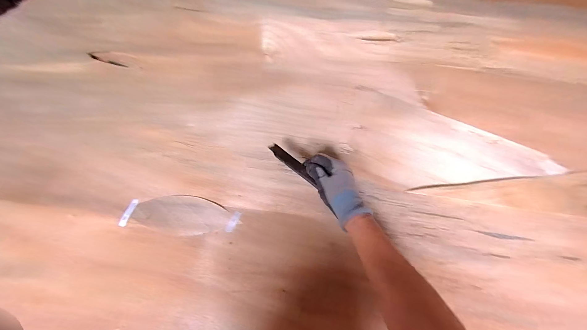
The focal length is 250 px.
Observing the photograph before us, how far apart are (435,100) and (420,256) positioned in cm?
40.4

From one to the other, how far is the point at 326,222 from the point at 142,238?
1.143 ft

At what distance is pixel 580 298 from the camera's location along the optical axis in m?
0.41

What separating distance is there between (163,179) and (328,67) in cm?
51.9

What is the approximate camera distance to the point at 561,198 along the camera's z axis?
49.1cm

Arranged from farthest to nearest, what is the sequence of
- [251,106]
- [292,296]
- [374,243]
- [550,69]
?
[550,69] → [251,106] → [292,296] → [374,243]

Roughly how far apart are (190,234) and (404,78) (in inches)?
25.68

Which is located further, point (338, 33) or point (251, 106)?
point (338, 33)

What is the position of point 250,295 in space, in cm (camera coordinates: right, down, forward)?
(-7.5, 22.8, 43.3)

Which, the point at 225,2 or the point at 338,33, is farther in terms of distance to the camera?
the point at 225,2

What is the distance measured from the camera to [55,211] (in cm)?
55.0

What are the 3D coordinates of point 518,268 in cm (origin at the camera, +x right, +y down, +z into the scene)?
(39.5, 18.2, 43.3)

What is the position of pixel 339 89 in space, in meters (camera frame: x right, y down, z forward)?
(0.123, -0.201, 0.659)

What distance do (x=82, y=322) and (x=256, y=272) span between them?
302 millimetres

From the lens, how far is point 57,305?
0.43 meters

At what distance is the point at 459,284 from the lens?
426 millimetres

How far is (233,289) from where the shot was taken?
0.43 m

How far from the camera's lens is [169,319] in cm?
41.1

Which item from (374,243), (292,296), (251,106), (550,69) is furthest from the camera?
(550,69)

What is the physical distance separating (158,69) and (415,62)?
0.70 m

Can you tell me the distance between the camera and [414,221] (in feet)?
1.57

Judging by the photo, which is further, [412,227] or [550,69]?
[550,69]

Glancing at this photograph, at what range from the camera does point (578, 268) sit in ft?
1.42
